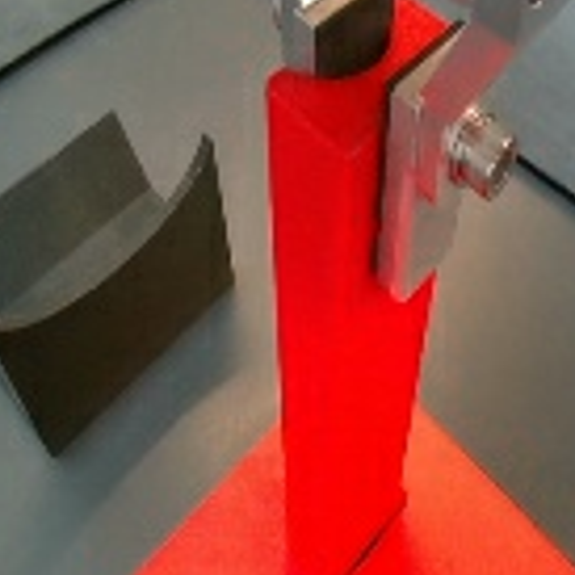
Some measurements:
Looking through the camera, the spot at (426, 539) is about 236 mm away.
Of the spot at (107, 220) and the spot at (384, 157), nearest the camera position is the spot at (384, 157).
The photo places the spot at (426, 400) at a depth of 324 mm.
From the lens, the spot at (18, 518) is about 309 mm away.
